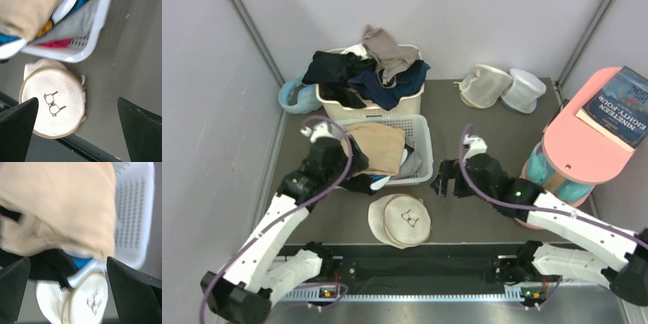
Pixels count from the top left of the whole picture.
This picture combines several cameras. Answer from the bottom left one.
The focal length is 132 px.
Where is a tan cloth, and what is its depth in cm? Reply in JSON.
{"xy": [58, 206], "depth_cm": 21.3}
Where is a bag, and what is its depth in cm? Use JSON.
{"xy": [85, 304], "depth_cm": 30.6}
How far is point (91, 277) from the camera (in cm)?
31.0
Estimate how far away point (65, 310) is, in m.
0.292
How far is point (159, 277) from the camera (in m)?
0.483
